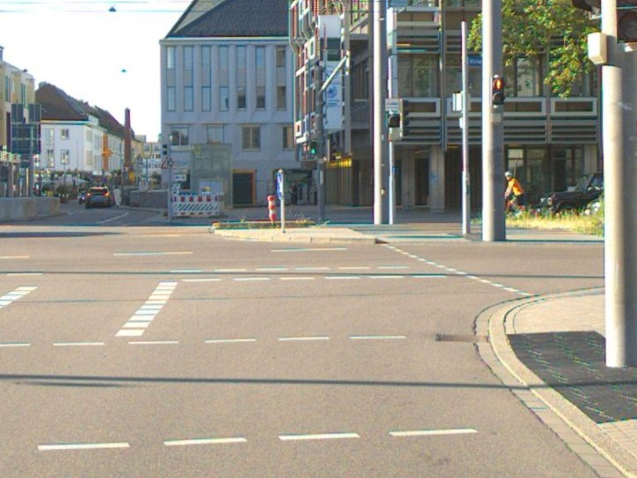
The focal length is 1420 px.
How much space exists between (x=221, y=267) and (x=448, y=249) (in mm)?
5522

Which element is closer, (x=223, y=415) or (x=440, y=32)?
(x=223, y=415)

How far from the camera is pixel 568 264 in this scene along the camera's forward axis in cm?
2369

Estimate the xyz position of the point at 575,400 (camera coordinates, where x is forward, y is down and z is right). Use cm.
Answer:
(978, 105, 177)

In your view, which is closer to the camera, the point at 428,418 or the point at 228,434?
the point at 228,434

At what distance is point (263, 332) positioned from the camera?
13671 mm

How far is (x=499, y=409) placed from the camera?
9360mm

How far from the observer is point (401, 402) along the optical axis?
9.69 m

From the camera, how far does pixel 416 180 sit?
74623 mm

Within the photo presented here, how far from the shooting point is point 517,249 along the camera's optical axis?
26522mm

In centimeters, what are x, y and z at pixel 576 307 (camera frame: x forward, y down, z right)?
(1592, 74, 289)

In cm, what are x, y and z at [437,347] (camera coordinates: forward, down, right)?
(1269, 92, 107)

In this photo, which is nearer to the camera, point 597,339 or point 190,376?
point 190,376

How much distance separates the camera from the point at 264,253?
85.2 ft

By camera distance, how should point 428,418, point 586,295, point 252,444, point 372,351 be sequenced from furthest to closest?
point 586,295 → point 372,351 → point 428,418 → point 252,444

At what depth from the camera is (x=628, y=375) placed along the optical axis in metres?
10.9

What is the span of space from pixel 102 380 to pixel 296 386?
1461mm

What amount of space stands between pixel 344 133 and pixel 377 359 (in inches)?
2283

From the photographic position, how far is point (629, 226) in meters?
25.6

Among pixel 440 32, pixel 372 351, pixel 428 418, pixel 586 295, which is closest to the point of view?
pixel 428 418

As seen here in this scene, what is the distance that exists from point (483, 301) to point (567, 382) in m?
6.51

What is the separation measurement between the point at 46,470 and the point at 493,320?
27.1 ft

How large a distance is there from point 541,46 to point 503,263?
4404 cm
